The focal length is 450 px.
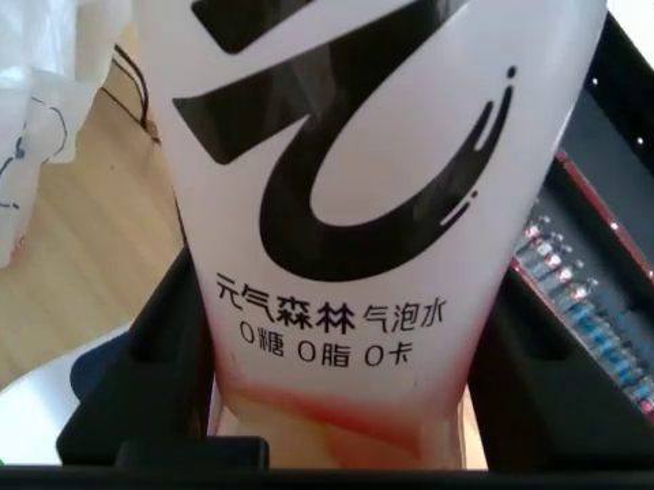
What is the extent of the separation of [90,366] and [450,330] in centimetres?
13.9

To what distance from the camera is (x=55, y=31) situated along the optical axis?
0.756 feet

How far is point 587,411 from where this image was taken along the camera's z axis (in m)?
0.072

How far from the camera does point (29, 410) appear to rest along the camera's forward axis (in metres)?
0.138

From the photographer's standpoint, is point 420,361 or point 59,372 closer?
point 420,361

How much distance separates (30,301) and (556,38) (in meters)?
0.257

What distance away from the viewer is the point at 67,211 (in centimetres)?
29.3

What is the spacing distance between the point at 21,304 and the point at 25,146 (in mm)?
82

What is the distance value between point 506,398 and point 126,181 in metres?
0.374

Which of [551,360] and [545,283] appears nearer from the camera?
[551,360]

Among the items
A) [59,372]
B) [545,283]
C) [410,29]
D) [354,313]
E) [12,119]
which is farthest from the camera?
[545,283]

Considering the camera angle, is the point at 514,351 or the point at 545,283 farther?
the point at 545,283

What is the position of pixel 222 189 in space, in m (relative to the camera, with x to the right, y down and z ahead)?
(-0.014, -0.007, 0.060)

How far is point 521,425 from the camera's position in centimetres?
7.7

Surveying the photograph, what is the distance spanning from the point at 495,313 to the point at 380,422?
3.1 centimetres

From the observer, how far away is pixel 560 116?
59 millimetres

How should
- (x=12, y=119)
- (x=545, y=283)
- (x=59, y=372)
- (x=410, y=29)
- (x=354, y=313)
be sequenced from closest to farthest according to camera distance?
(x=410, y=29) → (x=354, y=313) → (x=59, y=372) → (x=12, y=119) → (x=545, y=283)

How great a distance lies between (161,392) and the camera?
7.0 cm

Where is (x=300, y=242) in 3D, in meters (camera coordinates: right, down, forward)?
(-0.004, 0.000, 0.061)

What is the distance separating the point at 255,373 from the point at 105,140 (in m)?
0.387

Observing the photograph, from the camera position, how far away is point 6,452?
0.137 m

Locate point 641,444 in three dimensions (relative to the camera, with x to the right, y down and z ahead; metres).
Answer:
(0.046, 0.029, 0.067)

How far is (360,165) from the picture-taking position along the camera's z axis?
5.4 centimetres
